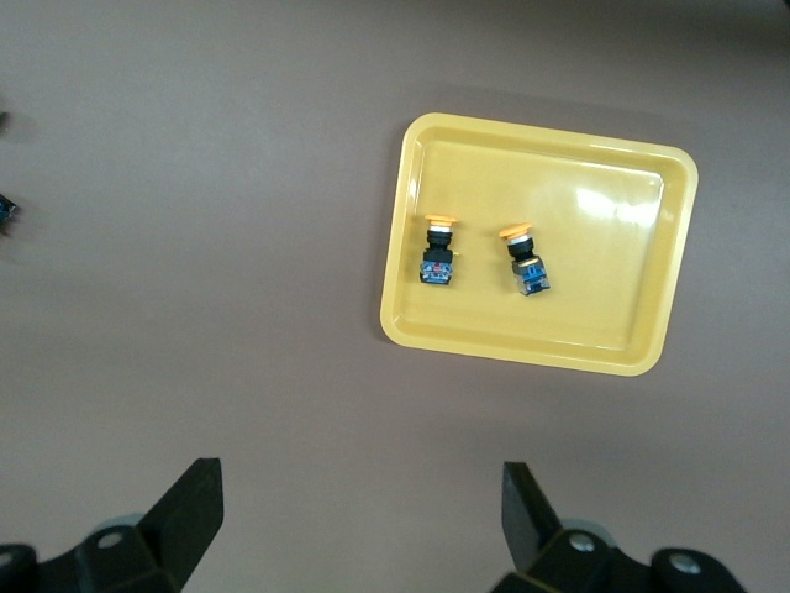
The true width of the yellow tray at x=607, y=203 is 33.4 cm.
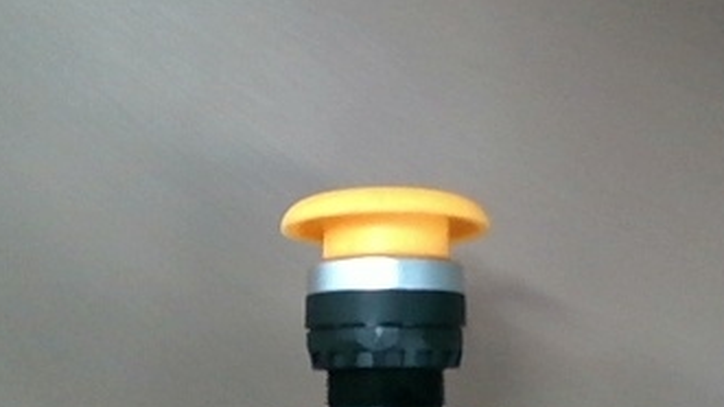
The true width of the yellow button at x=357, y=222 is 1.1 cm.
